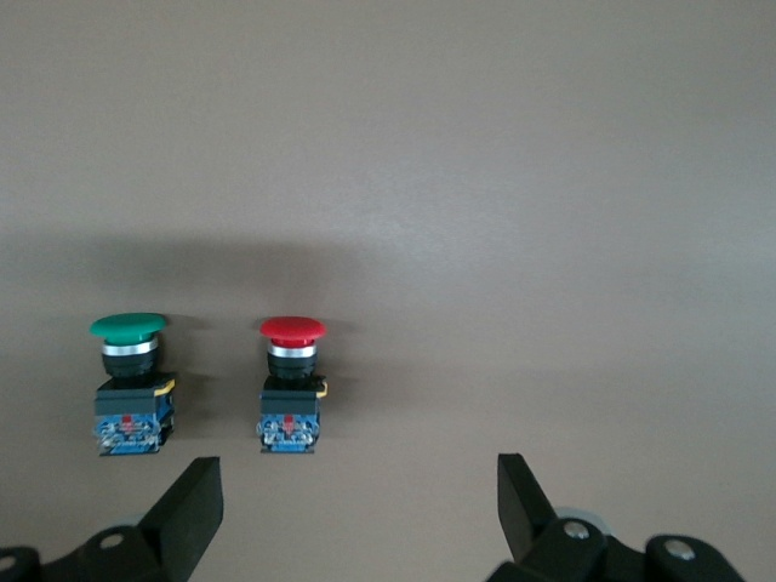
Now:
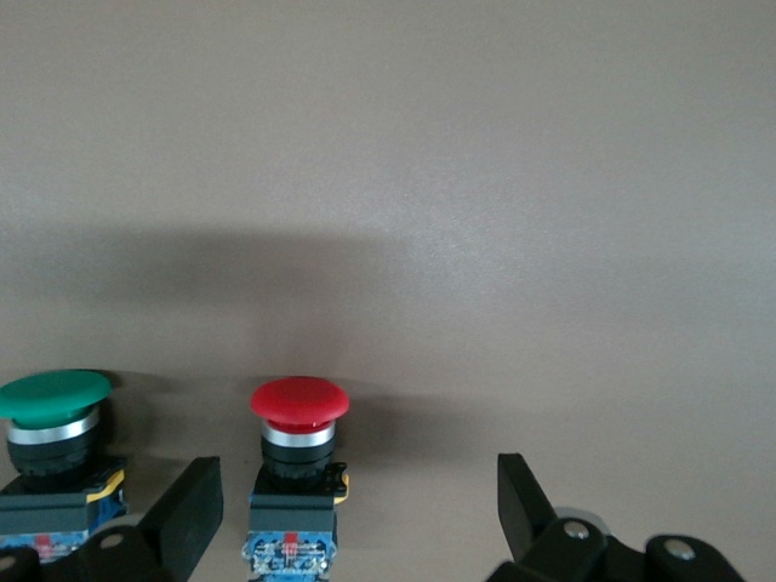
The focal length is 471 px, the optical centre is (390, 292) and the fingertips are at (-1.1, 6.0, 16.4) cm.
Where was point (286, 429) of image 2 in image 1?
[284, 346]
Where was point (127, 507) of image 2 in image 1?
[175, 408]
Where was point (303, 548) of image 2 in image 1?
[297, 426]
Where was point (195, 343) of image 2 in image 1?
[220, 294]
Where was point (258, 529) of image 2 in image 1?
[267, 413]
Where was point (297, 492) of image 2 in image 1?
[292, 388]
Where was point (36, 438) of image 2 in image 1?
[120, 351]
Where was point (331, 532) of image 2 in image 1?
[315, 416]
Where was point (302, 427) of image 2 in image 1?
[295, 344]
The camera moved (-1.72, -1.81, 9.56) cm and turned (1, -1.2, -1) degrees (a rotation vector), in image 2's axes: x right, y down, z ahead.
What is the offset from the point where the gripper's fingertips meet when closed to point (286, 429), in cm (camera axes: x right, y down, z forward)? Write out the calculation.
Same point in image 1: (284, 346)
Lens distortion: small
Corrected for the turn = (284, 346) rotated by (-1, 1.2, 1) degrees = (293, 352)
Parallax in y = 352 − 429 = -77 px
Pixels from centre = 352 − 292 = 60 px
Depth = (focal length × move down − pixels from centre × move ahead) / parallax = (471 × (-1.81) − 60 × 9.56) / (-77) = (-852.51 − 573.6) / (-77) = -1426.11 / (-77) = 18.5 cm
Right of the camera = (x − centre x) × depth / focal length = (286 − 390) × 18.5 / 471 = -4.1 cm
Down from the camera = (y − centre y) × depth / focal length = (429 − 292) × 18.5 / 471 = 5.4 cm
Offset = (right, down, depth) − fingertips = (-4.1, 5.4, 18.5) − (-1.1, 6.0, 16.4) = (-3.0, -0.6, 2.1) cm
Between the fingers? no
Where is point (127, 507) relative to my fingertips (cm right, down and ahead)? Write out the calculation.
Same point in image 1: (175, 408)
Lens distortion: small
Corrected for the turn = (175, 408) rotated by (-1, 1.2, 1) degrees = (184, 412)
Parallax in y = 412 − 507 = -95 px
Pixels from centre = 412 − 292 = 120 px
Depth = (focal length × move down − pixels from centre × move ahead) / parallax = (471 × (-1.81) − 120 × 9.56) / (-95) = (-852.51 − 1147.2) / (-95) = -1999.71 / (-95) = 21.0 cm
Right of the camera = (x − centre x) × depth / focal length = (127 − 390) × 21.0 / 471 = -11.7 cm
Down from the camera = (y − centre y) × depth / focal length = (507 − 292) × 21.0 / 471 = 9.6 cm
Offset = (right, down, depth) − fingertips = (-11.7, 9.6, 21.0) − (-1.1, 6.0, 16.4) = (-10.6, 3.6, 4.6) cm
Between the fingers? no
